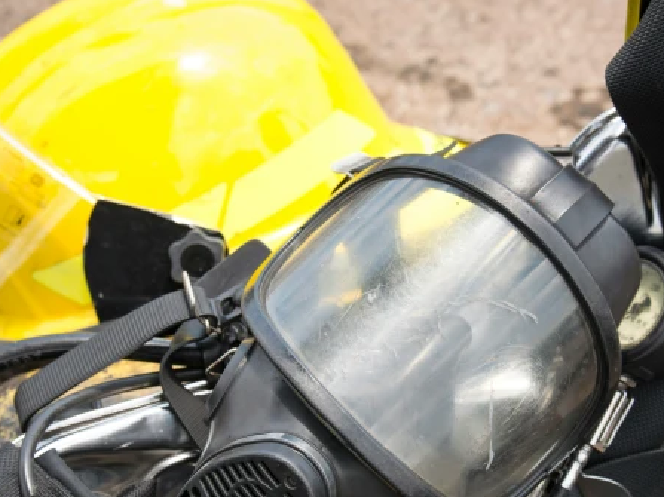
The surface at <143, 60> or the plastic visor at <440, 336>: which one is nearer the camera?
plastic visor at <440, 336>
Estimate, in the real 3D scene, the distance from the plastic visor at <440, 336> to the black webbing strap at <107, 349>. Use millimetres. Number only.
152
Which is farther out, the black webbing strap at <107, 349> or the surface at <82, 264>?
surface at <82, 264>
depth from camera for the surface at <416, 328>
Use millimetres. Number only.
681
Let me know whether the surface at <453, 236> is farther from the camera than 2000 millimeters. Yes or no?
No
How far does the surface at <82, 264> sit from the surface at <453, 236>? Use millimetres. Number only.
254
Not the pixel distance, the real one: how far is the surface at <143, 60> from the surface at <416, 328>? Use millimetres. Number only.
289
